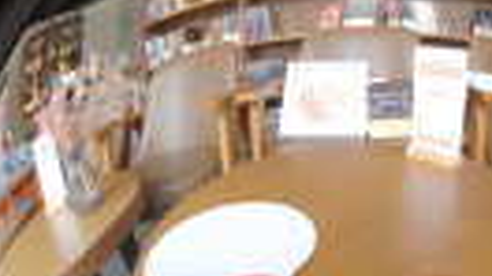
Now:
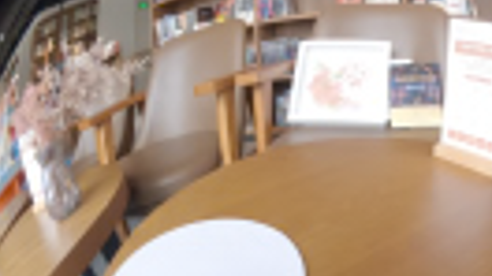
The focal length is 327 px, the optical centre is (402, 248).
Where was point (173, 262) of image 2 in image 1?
[208, 232]
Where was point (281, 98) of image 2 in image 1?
[266, 117]
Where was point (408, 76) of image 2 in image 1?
[383, 92]
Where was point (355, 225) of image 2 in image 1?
[349, 202]
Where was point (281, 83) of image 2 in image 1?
[271, 102]
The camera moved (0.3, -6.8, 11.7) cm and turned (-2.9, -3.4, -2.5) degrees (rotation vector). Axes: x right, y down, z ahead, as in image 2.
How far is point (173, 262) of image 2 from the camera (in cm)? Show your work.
Match in image 1: (208, 232)
Lens distortion: too large to triangulate
Depth ≈ 28.0 cm
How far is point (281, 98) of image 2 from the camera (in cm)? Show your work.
Match in image 1: (266, 117)
Lens distortion: too large to triangulate
Depth ≈ 180.1 cm
